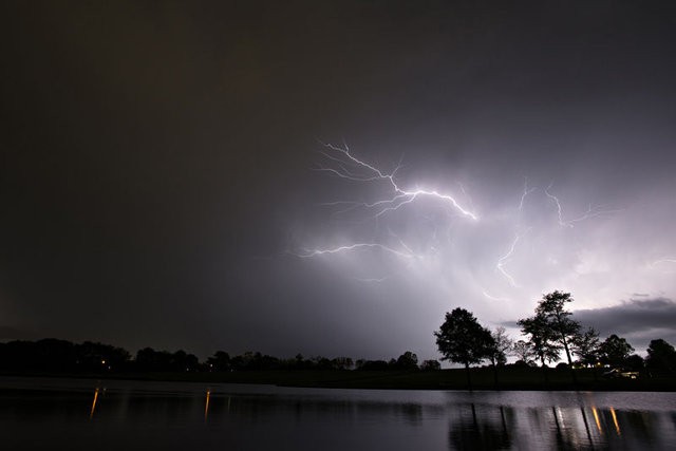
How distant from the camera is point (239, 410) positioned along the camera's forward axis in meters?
22.7

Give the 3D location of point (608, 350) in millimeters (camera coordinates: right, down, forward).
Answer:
(45320, 20849, 60625)

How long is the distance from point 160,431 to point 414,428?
10.1 m

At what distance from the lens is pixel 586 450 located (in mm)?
10266

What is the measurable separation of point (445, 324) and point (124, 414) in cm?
5149

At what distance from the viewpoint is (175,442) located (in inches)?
460

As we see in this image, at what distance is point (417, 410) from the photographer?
23562 mm

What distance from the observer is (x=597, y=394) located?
38.6 metres

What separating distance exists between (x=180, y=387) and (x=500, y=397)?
50308 millimetres

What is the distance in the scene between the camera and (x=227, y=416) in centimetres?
1923

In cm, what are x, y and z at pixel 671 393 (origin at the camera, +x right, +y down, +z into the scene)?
(3471, 1749, 3775)

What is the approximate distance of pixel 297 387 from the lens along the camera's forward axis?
70.9 metres

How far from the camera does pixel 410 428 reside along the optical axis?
15.3m

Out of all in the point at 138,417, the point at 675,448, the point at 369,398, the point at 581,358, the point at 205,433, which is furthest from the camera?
the point at 581,358

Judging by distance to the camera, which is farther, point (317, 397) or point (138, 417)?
point (317, 397)

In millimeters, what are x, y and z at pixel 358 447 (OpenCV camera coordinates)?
(632, 6809, 11125)

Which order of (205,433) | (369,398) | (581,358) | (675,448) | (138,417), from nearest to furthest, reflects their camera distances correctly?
(675,448)
(205,433)
(138,417)
(369,398)
(581,358)

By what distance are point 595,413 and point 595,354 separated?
40728 mm

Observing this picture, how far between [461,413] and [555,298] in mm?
41682

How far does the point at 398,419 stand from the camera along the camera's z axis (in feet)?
60.5

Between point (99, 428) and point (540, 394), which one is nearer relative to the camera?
point (99, 428)

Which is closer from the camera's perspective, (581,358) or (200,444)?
(200,444)

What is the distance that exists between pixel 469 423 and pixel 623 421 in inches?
267
